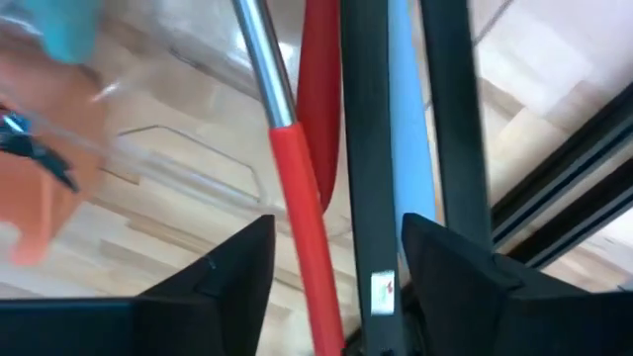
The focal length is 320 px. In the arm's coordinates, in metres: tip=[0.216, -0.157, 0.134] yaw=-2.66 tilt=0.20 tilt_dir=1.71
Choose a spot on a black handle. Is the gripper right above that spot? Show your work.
Black handle: at (361, 148)
Going straight down, the gripper lands at: (345, 178)
Gap right in the picture ≈ 0.007 m
Gap up in the picture ≈ 0.013 m
Picture right, in the arm's axes = (cos(yaw), sin(yaw)) = (cos(-2.66), sin(-2.66)) = (-0.886, -0.463)
Picture up, in the arm's axes = (-sin(yaw), cos(yaw)) = (0.463, -0.886)
Move = gap right × picture right + gap up × picture up = 0.007 × (-0.886, -0.463) + 0.013 × (0.463, -0.886) = (0.000, -0.015) m
Target = tip + move = (0.216, -0.157) + (0.000, -0.015) = (0.216, -0.172) m
Distance to move = √(0.000² + (-0.015)²) = 0.015 m
Lined up (within 0.02 m)? 0.015 < 0.02, so yes
